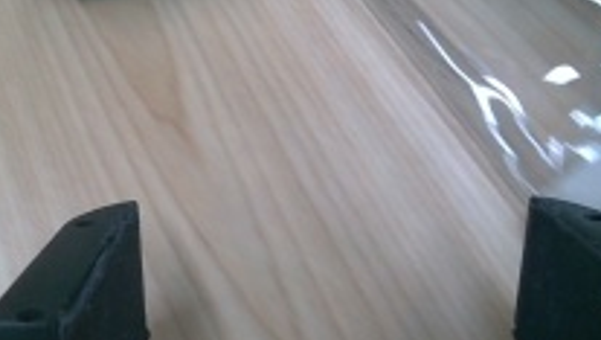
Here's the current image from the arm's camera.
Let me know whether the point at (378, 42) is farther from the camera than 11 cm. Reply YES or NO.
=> YES
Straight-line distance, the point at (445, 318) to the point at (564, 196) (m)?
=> 0.029 m
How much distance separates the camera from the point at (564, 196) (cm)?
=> 10.8 cm
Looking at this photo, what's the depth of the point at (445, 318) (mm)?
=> 106 mm
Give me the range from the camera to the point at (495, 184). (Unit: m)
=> 0.120 m
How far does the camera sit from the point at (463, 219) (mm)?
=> 116 mm
